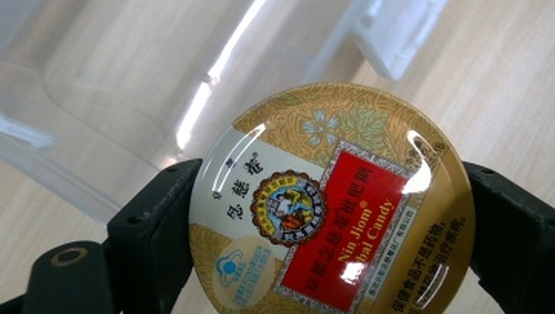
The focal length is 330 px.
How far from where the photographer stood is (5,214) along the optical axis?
9.61 inches

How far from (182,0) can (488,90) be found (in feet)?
0.736

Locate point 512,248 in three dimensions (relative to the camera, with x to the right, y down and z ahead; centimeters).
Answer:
(5.2, 2.0, 7.0)

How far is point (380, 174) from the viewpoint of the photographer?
0.076 meters

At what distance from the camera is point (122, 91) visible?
241 millimetres

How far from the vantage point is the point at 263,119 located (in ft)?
0.258

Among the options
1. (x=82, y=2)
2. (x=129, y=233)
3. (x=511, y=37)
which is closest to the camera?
(x=129, y=233)

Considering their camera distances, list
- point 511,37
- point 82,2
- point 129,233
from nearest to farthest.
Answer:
1. point 129,233
2. point 511,37
3. point 82,2

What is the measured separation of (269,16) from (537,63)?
19.0 centimetres

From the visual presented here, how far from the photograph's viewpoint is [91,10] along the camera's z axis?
24.3cm

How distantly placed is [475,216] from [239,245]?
0.199 ft

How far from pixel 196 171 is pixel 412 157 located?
55 mm

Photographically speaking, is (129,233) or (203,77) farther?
(203,77)

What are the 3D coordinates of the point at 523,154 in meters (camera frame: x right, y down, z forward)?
(0.171, -0.002, 0.221)

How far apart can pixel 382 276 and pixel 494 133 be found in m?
0.198

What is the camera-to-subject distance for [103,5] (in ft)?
0.797

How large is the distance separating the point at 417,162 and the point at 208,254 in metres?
0.054

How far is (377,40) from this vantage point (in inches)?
6.06

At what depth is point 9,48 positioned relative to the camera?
24.7cm

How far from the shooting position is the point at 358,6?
0.137 m

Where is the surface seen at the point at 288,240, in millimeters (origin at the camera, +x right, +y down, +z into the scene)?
(3, 20, 79)

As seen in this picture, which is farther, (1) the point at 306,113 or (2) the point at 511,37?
(2) the point at 511,37

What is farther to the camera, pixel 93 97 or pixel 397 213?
pixel 93 97
